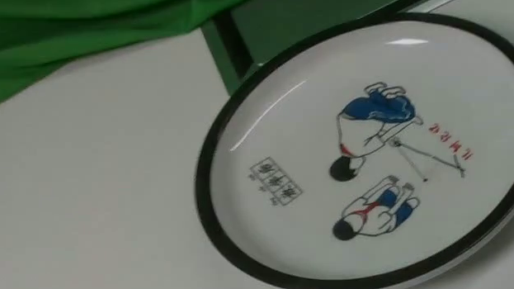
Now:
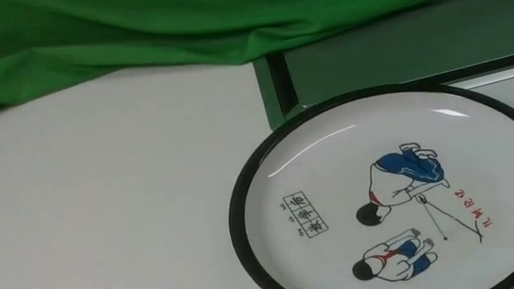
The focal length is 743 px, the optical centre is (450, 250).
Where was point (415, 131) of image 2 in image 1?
[378, 69]
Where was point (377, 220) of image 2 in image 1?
[351, 173]
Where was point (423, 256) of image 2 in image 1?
[404, 203]
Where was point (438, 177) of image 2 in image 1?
[409, 114]
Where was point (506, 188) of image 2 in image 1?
[482, 113]
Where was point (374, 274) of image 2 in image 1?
[355, 232]
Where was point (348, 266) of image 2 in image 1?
[328, 228]
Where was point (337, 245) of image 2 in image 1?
[314, 208]
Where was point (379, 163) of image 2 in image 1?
[345, 112]
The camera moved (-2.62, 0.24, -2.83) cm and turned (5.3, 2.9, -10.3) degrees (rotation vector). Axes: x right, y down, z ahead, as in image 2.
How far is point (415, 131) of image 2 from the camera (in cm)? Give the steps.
Match in image 1: (378, 69)
Lens distortion: small
With the camera's turn undone = (378, 69) rotated by (-5.3, -2.9, 10.3) degrees = (369, 126)
Disparity in x = 369 − 415 = -46 px
Pixels from centre = 369 − 450 = -81 px
Depth = (focal length × move right − pixels from centre × move ahead) ÷ disparity = (743 × (-2.62) − (-81) × (-2.83)) ÷ (-46) = (-1946.66 − 229.23) ÷ (-46) = -2175.89 ÷ (-46) = 47.3 cm
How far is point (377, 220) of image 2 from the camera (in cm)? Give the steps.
Match in image 1: (351, 173)
Lens distortion: small
With the camera's turn undone = (351, 173) rotated by (-5.3, -2.9, 10.3) degrees = (323, 222)
Disparity in x = 323 − 377 = -54 px
Pixels from centre = 323 − 450 = -127 px
Depth = (focal length × move right − pixels from centre × move ahead) ÷ disparity = (743 × (-2.62) − (-127) × (-2.83)) ÷ (-54) = (-1946.66 − 359.41) ÷ (-54) = -2306.07 ÷ (-54) = 42.7 cm
